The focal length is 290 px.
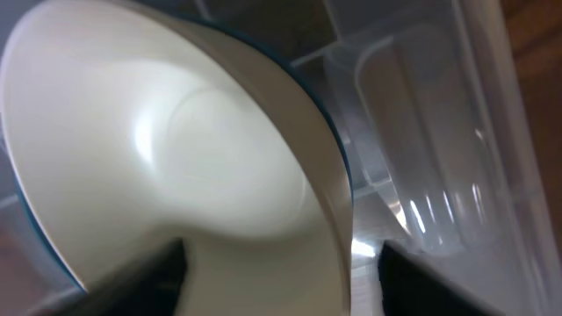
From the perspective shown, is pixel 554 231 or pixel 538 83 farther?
pixel 554 231

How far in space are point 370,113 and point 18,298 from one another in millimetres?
398

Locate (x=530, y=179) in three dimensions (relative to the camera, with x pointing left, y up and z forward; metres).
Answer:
(-0.175, -0.016, 0.195)

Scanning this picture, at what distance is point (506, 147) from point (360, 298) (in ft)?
0.53

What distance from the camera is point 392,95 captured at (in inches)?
7.47

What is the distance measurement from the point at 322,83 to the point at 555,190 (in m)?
0.18

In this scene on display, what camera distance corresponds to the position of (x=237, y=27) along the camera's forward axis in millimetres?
188

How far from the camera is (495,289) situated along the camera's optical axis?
225 mm

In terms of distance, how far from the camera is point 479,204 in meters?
0.20

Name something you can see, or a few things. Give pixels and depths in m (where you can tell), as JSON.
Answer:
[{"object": "cream bowl", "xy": [176, 132]}, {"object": "container wall", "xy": [440, 132], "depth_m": 0.193}]

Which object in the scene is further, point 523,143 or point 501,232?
point 501,232

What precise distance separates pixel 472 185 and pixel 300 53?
0.15 metres

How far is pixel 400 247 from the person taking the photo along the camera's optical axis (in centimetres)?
22.4

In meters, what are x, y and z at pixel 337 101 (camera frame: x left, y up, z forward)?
(-0.040, 0.038, 0.195)

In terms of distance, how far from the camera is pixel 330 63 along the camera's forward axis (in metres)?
0.19

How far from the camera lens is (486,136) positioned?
190mm

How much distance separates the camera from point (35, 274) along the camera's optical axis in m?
0.28
